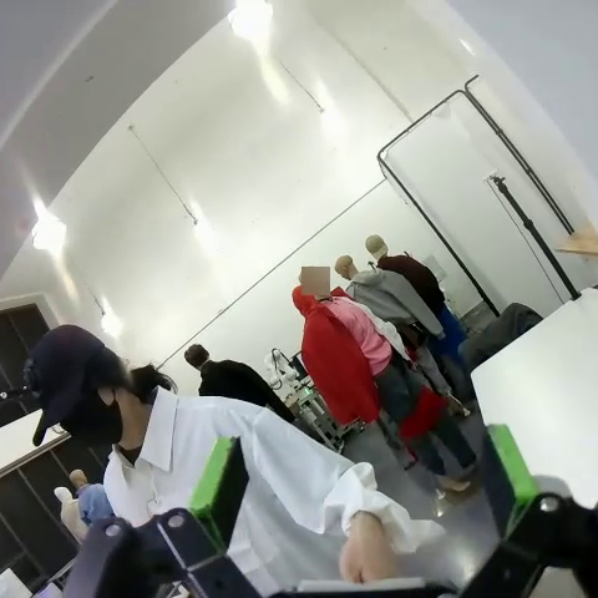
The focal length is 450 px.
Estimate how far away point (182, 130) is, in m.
5.125
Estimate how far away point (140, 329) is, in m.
5.677
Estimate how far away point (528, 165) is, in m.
3.443
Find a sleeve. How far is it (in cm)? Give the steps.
Position in the image: (398, 285)
Edges: (385, 273), (443, 331)
Span in the image = sqrt((443 - 385)^2 + (331 - 273)^2) = 82 px
Actual span ≈ 63.4 cm
Depth = focal length * actual span / span in the image = 450 * 63.4 / 82 = 347.9 cm
